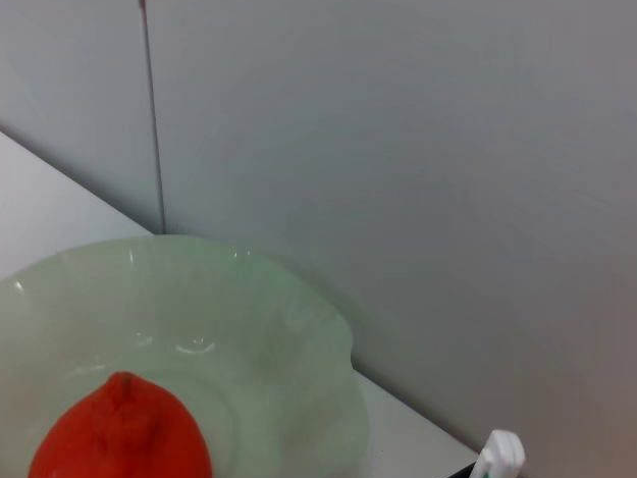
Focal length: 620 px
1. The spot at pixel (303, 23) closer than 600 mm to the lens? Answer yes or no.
Yes.
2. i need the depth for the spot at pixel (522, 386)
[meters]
I'd estimate 0.32 m.
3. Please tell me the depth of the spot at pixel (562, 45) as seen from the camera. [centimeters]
Depth: 23 cm.
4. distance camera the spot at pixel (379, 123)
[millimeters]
297 mm.
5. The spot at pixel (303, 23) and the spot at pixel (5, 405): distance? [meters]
My estimate is 0.25 m.
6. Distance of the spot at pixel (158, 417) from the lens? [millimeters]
I'd say 280 mm.
